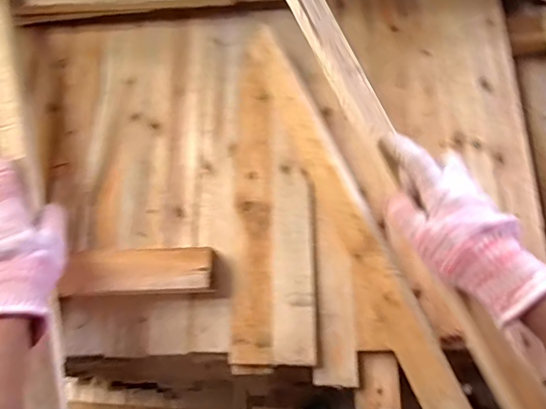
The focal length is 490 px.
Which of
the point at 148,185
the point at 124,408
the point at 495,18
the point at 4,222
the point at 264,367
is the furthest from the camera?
the point at 124,408

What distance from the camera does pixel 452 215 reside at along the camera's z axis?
38.9 centimetres

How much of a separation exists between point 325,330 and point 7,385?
28.4 centimetres

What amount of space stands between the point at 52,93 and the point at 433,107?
45.4 centimetres

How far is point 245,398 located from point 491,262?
3.410 feet

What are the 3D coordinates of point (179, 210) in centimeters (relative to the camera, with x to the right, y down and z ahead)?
(-10.3, 0.7, 53.7)

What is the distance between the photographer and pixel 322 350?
19.24 inches

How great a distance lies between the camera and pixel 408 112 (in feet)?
1.893

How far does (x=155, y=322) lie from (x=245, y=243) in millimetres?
123

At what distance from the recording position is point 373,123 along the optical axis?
450 mm

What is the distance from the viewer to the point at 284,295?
1.613 feet

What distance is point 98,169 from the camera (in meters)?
0.552

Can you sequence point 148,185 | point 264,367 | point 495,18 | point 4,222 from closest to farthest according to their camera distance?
point 4,222, point 264,367, point 148,185, point 495,18

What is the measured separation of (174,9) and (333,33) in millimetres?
243

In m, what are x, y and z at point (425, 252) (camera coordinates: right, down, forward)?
(0.124, 0.039, 0.394)

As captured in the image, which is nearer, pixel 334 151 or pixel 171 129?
pixel 334 151

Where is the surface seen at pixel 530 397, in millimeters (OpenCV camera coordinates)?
(214, 161, 405)

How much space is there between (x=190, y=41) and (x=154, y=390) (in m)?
0.989

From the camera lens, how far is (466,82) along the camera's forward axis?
582 millimetres

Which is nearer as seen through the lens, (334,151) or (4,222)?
(4,222)

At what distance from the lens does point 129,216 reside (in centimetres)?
53.1

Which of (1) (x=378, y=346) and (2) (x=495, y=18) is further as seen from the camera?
(2) (x=495, y=18)

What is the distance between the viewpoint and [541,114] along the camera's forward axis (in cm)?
63.8
